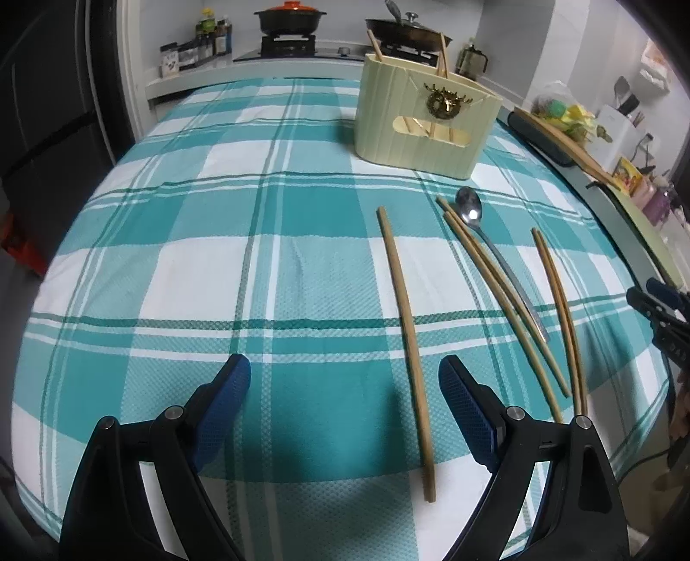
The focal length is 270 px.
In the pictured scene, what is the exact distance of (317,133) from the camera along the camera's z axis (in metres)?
0.325

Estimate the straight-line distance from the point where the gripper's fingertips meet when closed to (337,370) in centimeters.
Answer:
2.4

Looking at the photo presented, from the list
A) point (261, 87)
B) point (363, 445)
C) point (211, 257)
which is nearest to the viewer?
point (363, 445)

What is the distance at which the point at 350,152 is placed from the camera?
0.300m

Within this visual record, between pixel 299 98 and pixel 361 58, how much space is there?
0.379m

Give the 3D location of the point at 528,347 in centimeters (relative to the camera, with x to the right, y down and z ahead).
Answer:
(14.5, 4.8, 16.7)

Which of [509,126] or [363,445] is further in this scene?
[509,126]

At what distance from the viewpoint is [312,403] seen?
0.137 metres

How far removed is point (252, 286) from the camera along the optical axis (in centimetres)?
17.6

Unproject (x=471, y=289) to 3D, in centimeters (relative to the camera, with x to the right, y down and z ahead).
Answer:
(10.3, 0.3, 19.6)

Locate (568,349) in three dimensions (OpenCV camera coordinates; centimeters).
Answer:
(20.3, 5.8, 17.1)

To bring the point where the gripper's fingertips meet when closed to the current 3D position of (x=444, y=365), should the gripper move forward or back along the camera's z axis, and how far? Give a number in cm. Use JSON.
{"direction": "back", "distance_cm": 2.2}

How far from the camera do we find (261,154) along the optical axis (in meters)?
0.279

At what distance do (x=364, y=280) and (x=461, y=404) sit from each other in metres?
0.117

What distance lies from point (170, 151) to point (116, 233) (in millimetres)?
163

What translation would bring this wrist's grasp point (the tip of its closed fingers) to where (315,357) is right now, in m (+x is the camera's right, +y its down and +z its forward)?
(-0.016, 0.007, 0.023)

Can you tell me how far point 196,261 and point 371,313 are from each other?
136mm

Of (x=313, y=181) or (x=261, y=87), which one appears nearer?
(x=313, y=181)

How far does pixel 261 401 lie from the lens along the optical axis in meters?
0.133

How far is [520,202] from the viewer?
299mm

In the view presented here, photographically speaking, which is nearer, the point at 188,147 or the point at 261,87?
the point at 188,147

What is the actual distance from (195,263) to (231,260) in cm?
3.0

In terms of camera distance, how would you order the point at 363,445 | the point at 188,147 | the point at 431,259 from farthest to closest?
the point at 188,147 → the point at 431,259 → the point at 363,445

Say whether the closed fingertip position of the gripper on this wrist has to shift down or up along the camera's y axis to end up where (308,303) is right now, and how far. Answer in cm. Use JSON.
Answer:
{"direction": "up", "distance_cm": 2.3}

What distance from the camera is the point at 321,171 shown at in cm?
26.6

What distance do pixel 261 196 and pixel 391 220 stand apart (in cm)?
12.2

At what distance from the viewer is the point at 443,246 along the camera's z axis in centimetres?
22.1
